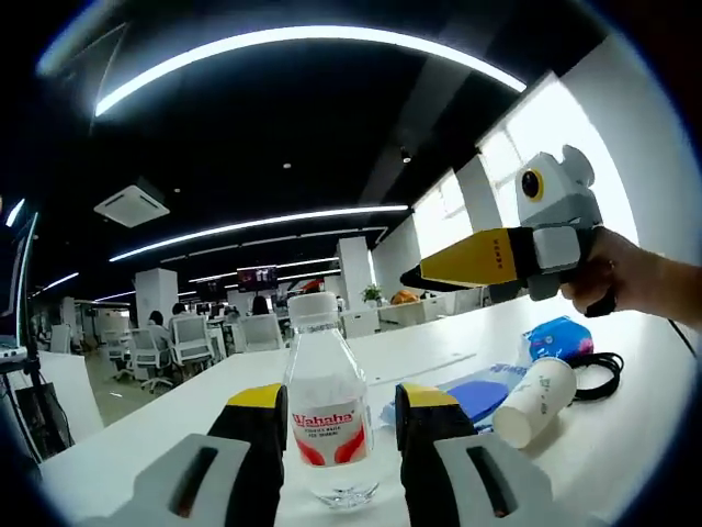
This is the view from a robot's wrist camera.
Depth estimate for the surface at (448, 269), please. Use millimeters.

105 mm.

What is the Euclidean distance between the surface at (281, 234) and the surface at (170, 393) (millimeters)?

4953 mm.

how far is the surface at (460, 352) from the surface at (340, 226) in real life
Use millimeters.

5171 mm.

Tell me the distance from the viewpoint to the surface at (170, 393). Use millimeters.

375 mm.

